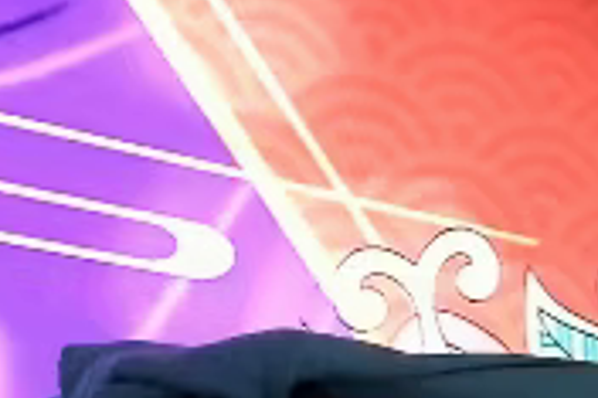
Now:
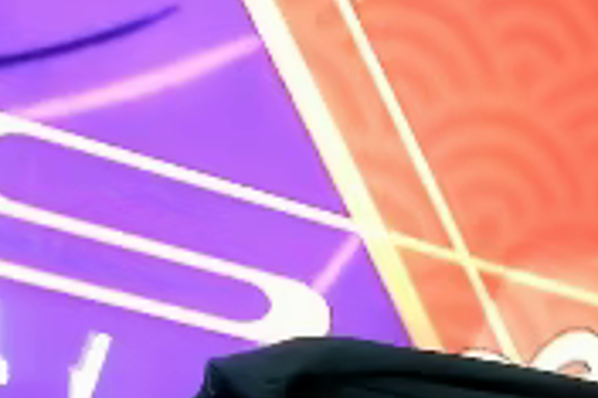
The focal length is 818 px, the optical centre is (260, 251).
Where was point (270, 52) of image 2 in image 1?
[152, 36]
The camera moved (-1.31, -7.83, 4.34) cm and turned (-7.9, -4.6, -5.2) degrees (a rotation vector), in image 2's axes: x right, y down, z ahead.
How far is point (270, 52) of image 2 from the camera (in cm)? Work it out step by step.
Match in image 1: (152, 36)
Lens distortion: small
With the camera's turn undone = (152, 36) rotated by (7.9, 4.6, 5.2) degrees = (241, -94)
Shift in y = -94 − 52 = -146 px
Pixels from centre = -94 − 251 = -345 px
Depth = (focal length × move down − pixels from centre × move ahead) / shift = (818 × (-7.83) − (-345) × 4.34) / (-146) = (-6404.94 − (-1497.3)) / (-146) = -4907.64 / (-146) = 33.6 cm
